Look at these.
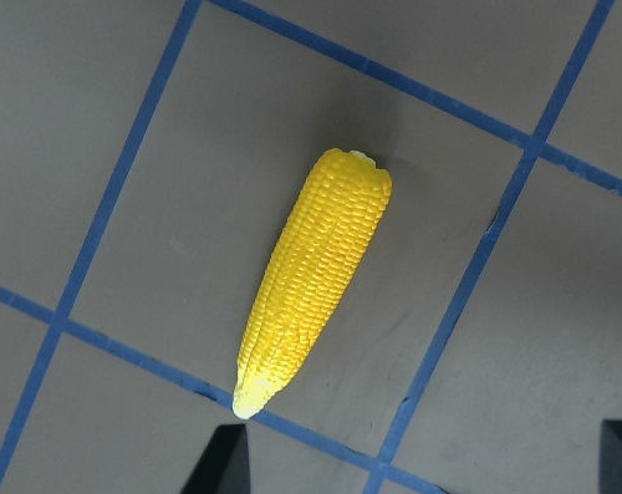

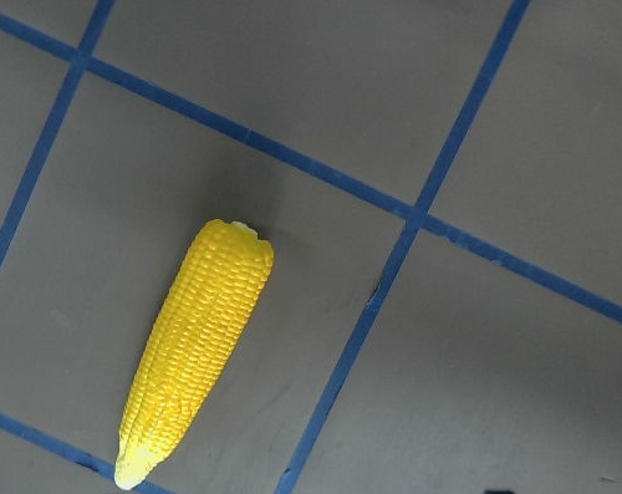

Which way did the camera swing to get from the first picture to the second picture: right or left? Right.
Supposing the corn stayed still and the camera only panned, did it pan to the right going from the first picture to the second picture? Yes.
